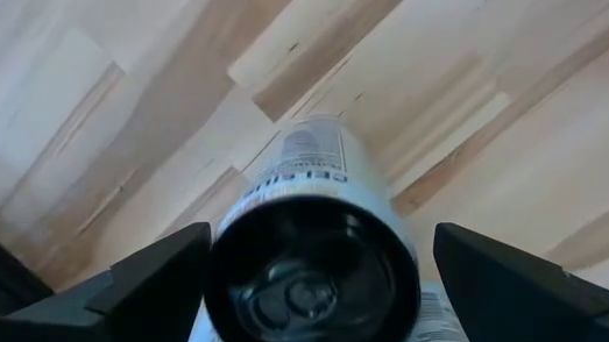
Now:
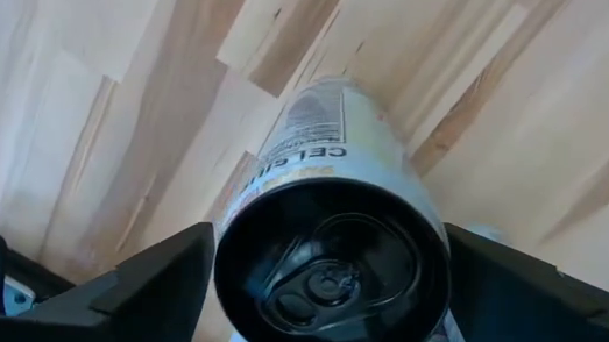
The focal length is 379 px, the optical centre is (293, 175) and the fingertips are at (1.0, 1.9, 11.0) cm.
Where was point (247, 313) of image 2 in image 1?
[225, 312]
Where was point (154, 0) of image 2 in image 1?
[182, 5]
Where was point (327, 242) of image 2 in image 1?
[314, 255]
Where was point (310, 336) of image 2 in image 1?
out of view
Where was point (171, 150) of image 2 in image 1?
[159, 148]
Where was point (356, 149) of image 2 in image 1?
[355, 179]
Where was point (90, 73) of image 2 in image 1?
[101, 55]
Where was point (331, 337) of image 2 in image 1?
out of view
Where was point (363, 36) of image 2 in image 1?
[363, 89]
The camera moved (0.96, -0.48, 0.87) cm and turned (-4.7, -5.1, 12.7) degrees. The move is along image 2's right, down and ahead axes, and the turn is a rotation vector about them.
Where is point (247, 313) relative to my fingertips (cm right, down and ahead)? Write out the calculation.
Same point in image 1: (225, 312)
Lens distortion: small
With the camera's turn undone = (225, 312) rotated by (4.7, 5.1, -12.7) degrees = (288, 284)
Parallax in x = 288 - 247 = 41 px
Pixels from centre = 288 - 293 = -5 px
Depth = (focal length × move right - pixels from centre × move ahead) / parallax = (379 × 0.96 - (-5) × 0.87) / 41 = (363.84 - (-4.35)) / 41 = 368.19 / 41 = 9.0 cm
Right of the camera = (x - centre x) × depth / focal length = (247 - 293) × 9.0 / 379 = -1.1 cm
Down from the camera = (y - centre y) × depth / focal length = (313 - 175) × 9.0 / 379 = 3.3 cm
Offset = (right, down, depth) - fingertips = (-1.1, 3.3, 9.0) - (1.0, 1.9, 11.0) = (-2.1, 1.4, -2.0) cm
Between the fingers? maybe
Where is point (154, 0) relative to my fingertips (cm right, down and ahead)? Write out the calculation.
Same point in image 1: (182, 5)
Lens distortion: small
With the camera's turn undone = (182, 5) rotated by (4.7, 5.1, -12.7) degrees = (176, -3)
Parallax in x = 176 - 154 = 22 px
Pixels from centre = 176 - 293 = -117 px
Depth = (focal length × move right - pixels from centre × move ahead) / parallax = (379 × 0.96 - (-117) × 0.87) / 22 = (363.84 - (-101.79)) / 22 = 465.63 / 22 = 21.2 cm
Right of the camera ≈ -7.9 cm
Down from the camera ≈ -9.9 cm
Offset = (right, down, depth) - fingertips = (-7.9, -9.9, 21.2) - (1.0, 1.9, 11.0) = (-8.9, -11.8, 10.2) cm
Between the fingers? no
